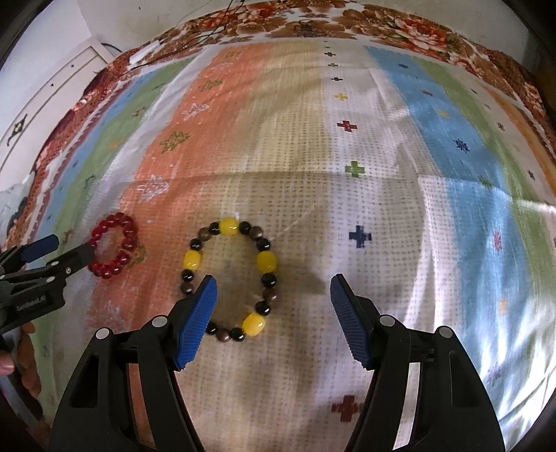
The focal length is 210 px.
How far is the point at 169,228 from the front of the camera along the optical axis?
0.532ft

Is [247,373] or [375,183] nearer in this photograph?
[247,373]

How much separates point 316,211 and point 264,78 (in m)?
0.233

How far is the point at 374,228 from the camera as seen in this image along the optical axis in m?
0.137

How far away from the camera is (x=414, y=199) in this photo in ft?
0.459

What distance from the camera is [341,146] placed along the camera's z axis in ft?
0.563

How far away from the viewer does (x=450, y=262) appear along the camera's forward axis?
115 millimetres

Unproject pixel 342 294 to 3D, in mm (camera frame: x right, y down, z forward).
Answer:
(32, 32, 98)

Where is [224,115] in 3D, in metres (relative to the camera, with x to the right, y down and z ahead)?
(-0.062, -0.131, 0.221)

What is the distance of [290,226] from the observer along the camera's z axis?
146mm

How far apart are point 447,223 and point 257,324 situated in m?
0.157

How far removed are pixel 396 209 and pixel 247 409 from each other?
0.171m

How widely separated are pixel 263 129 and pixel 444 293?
210 mm

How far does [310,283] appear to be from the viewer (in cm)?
12.8

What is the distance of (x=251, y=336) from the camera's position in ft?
0.392

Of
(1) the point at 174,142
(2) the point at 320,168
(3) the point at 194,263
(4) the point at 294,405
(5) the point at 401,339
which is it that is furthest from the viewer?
(1) the point at 174,142

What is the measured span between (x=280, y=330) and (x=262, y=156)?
139 millimetres

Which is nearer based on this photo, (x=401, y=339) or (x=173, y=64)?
(x=401, y=339)

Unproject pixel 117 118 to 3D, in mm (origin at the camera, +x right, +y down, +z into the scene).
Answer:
(-319, -219, 295)

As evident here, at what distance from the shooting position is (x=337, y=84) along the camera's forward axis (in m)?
0.224

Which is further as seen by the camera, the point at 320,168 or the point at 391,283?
the point at 320,168

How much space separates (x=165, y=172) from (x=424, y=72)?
465 millimetres

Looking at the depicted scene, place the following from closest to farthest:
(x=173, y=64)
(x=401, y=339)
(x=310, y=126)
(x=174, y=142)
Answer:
(x=401, y=339) → (x=310, y=126) → (x=174, y=142) → (x=173, y=64)
